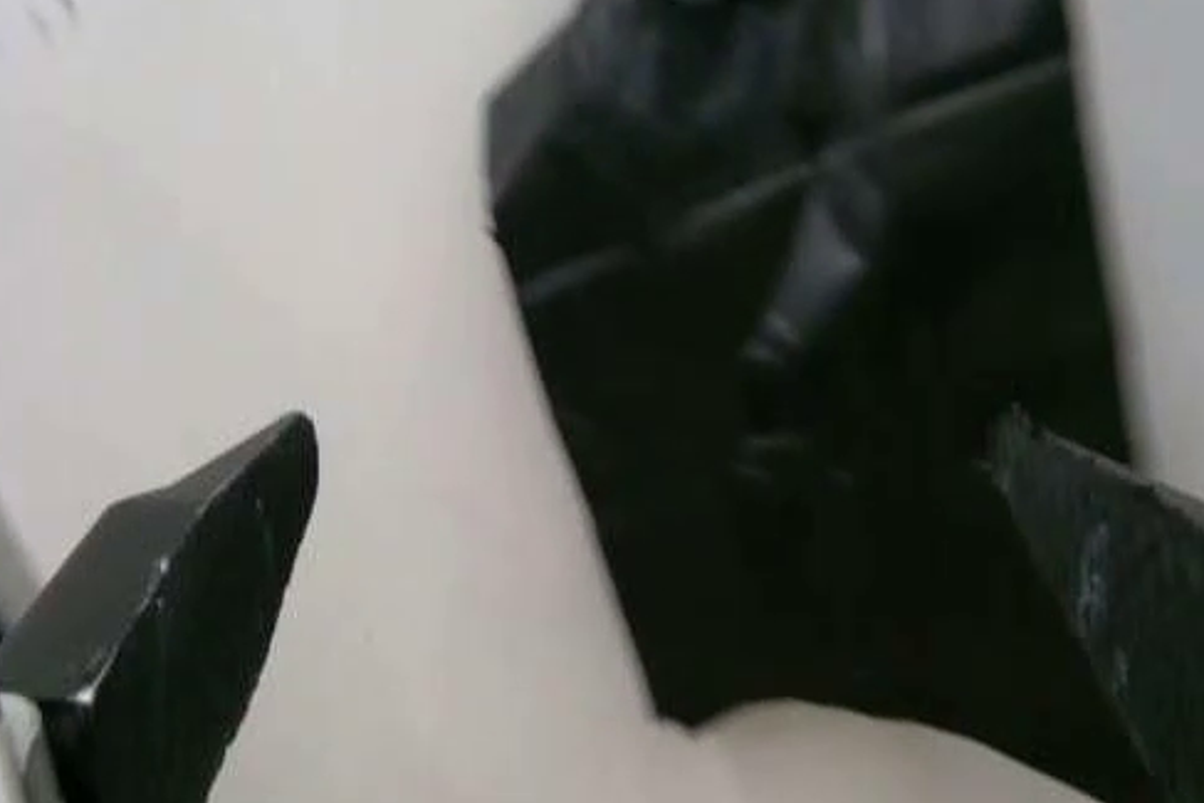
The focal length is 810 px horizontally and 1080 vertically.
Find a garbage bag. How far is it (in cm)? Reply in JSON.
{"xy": [792, 216], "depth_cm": 38.2}
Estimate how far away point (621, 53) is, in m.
0.399
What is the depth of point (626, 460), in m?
0.482
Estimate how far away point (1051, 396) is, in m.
0.354
